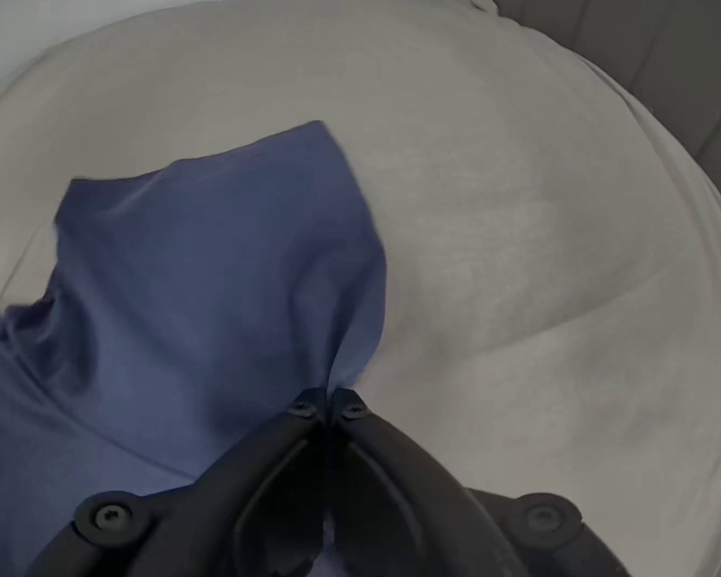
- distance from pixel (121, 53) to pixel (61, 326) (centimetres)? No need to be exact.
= 43
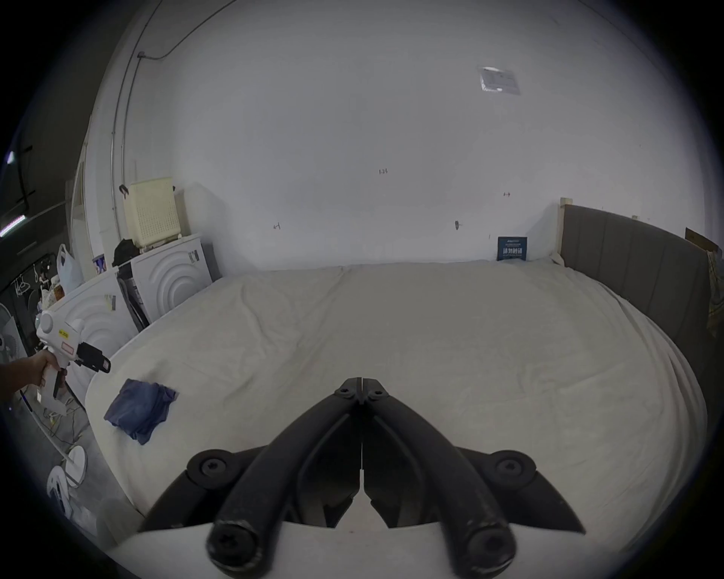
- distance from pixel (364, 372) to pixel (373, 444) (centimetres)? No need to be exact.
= 35
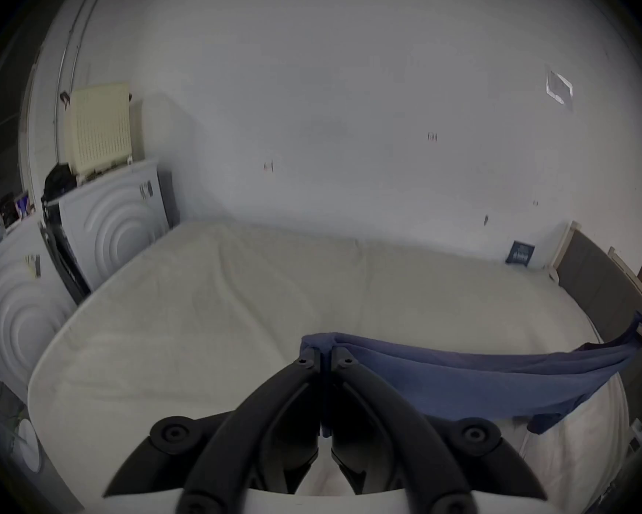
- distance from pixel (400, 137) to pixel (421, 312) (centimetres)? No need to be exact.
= 61
